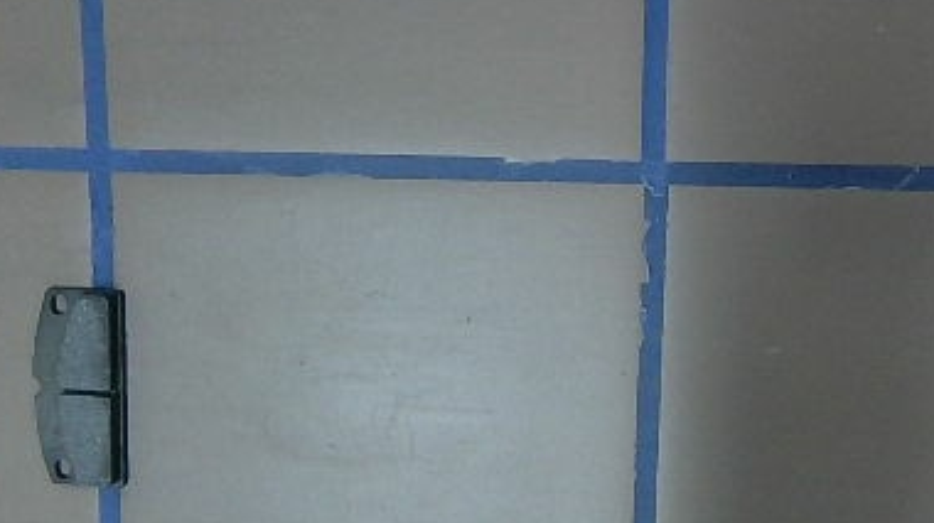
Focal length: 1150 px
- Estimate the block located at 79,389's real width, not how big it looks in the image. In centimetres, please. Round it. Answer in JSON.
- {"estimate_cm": 4}
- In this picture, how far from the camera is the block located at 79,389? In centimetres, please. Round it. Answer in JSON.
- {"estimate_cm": 50}
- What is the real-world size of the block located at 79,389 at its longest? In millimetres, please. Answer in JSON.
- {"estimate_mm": 88}
